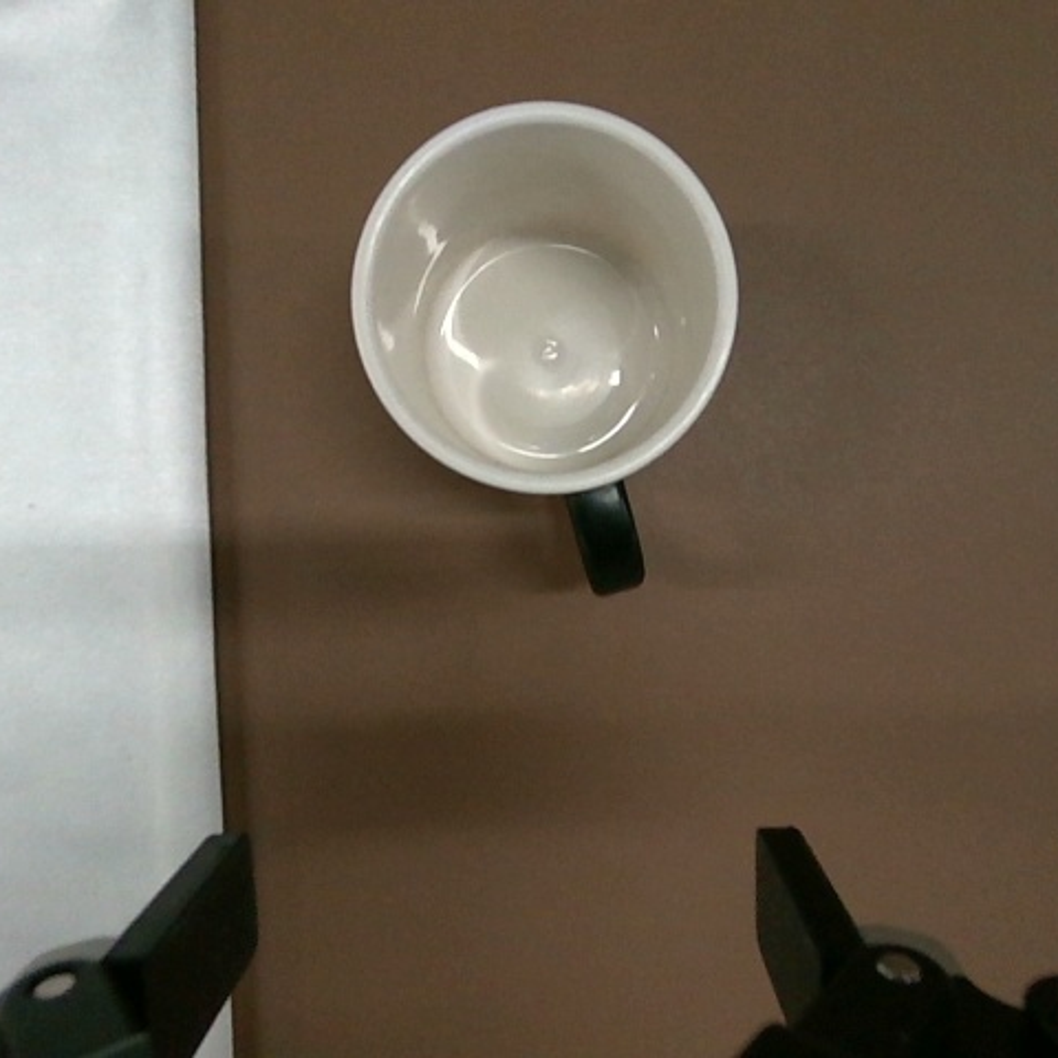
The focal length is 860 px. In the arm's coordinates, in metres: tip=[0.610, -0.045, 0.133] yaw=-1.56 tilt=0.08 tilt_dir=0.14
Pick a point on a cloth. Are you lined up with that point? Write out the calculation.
Cloth: pixel (20, 441)
Spot straight below the gripper: (532, 685)
Gap right in the image ≈ -0.177 m
Gap up in the image ≈ 0.089 m
Image right, in the arm's axes = (cos(yaw), sin(yaw)) = (cos(-1.56), sin(-1.56)) = (0.011, -1.000)
Image up, in the arm's axes = (-sin(yaw), cos(yaw)) = (1.000, 0.011)
Move = gap right · image right + gap up · image up = -0.177 · (0.011, -1.000) + 0.089 · (1.000, 0.011) = (0.087, 0.178) m
Target = tip + move = (0.610, -0.045) + (0.087, 0.178) = (0.697, 0.133) m
Distance to move = √(0.087² + 0.178²) = 0.198 m
Lined up (within 0.02 m)? 0.198 ≥ 0.02, so no
